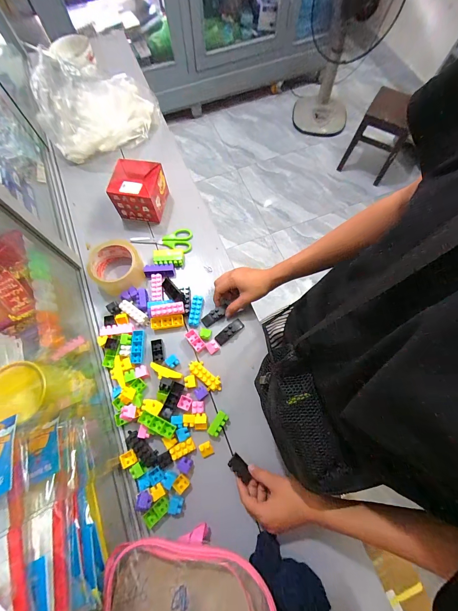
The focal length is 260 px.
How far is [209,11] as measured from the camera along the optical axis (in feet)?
5.795

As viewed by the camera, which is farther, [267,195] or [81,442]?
[267,195]

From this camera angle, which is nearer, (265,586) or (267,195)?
(265,586)

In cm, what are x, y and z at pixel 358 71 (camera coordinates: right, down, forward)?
(101.8, -184.0, 206.4)

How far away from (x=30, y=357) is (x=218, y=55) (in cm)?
209.0

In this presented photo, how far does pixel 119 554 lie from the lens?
34.0cm

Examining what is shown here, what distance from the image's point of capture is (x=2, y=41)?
134.3 centimetres

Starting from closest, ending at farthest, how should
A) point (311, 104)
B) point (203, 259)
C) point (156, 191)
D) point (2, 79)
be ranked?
point (156, 191)
point (2, 79)
point (203, 259)
point (311, 104)

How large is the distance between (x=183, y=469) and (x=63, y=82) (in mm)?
919

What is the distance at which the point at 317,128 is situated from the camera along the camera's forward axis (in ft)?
6.101

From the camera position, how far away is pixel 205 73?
65.51 inches

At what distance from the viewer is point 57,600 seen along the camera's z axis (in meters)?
0.288

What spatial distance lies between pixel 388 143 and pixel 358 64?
92.4 centimetres

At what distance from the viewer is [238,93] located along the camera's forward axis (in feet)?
6.192

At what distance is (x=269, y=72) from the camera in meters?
1.843

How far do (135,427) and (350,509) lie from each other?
33.7 cm

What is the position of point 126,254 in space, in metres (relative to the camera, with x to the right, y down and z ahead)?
(-0.219, -0.108, 0.559)

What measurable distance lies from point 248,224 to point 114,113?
0.998m

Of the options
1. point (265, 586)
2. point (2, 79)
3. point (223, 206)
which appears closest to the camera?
point (265, 586)

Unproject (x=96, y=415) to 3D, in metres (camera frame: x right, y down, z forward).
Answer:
(-0.223, 0.185, 0.443)

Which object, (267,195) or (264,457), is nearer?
(264,457)

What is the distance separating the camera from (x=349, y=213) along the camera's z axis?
5.175 ft

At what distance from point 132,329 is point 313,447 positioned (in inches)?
14.04
